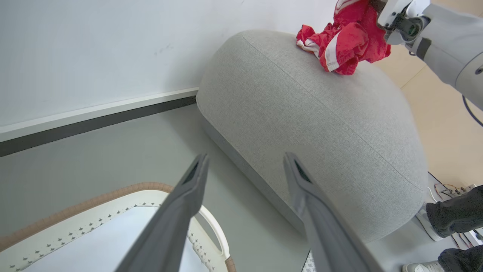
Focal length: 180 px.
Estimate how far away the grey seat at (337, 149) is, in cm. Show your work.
Real span ~ 52.2 cm
Opposite edges: (233, 36), (405, 222)
Span in the image = sqrt((405 - 233)**2 + (222 - 36)**2) = 253 px
Distance from the camera = focal length * real span / span in the image = 180 * 52.2 / 253 = 37.1 cm
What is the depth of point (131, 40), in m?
0.38
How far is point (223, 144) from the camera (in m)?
0.53
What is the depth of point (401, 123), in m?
0.40
